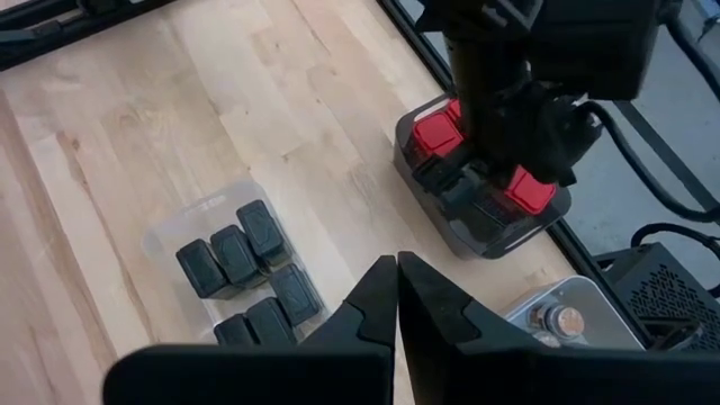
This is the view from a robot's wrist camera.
Along the camera's viewing axis, pixel 696,135 is 151.8 centimeters out.
Measured from the camera, pixel 349,38 is 55.3 centimeters away.
The distance between the lens and pixel 581,197 is 140.5 centimeters.
Between pixel 252,41 and pixel 529,385, the one lying at greater depth is pixel 252,41.
The camera sees pixel 142,178 at a depth of 47.5 centimeters.
Looking through the camera, pixel 70,164 is about 47.4 centimeters away.
Taking depth into account, pixel 696,135 and pixel 252,41 are 185.0 centimeters apart.
